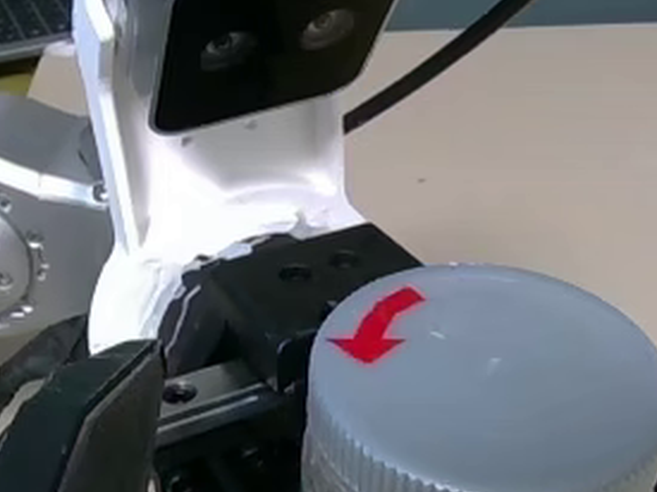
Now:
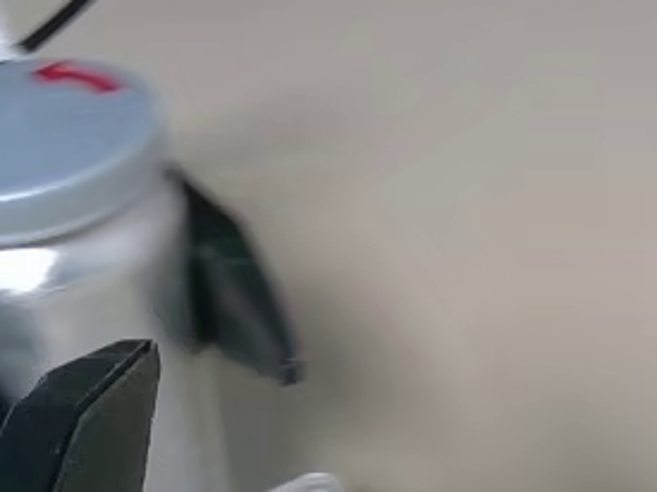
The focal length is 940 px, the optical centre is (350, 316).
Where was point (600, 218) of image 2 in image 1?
out of view
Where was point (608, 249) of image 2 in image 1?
out of view
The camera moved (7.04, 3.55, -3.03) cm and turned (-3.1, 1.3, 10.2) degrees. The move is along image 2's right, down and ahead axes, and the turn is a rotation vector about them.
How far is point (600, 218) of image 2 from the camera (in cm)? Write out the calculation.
Match in image 1: out of view, so can't triangulate
Estimated depth ≈ 41.4 cm
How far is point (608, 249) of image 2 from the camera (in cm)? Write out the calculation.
Match in image 1: out of view, so can't triangulate
Estimated depth ≈ 39.6 cm
